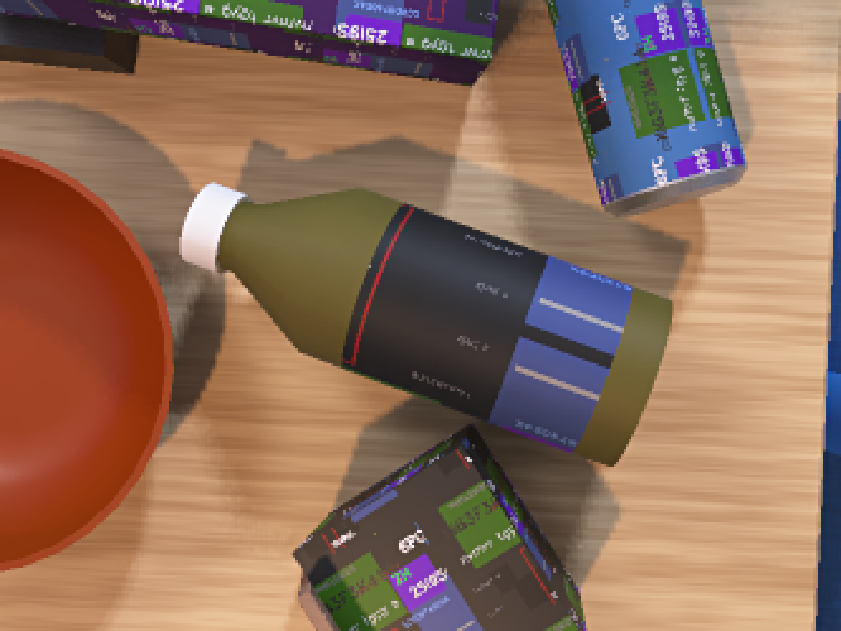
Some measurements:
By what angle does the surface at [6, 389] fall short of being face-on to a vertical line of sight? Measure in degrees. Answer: 0
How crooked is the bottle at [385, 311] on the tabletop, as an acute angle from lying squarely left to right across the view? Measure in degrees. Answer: 20
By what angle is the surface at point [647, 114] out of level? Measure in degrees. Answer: 15
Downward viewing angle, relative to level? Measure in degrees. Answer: 84
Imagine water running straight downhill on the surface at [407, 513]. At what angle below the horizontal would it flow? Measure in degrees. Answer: 0
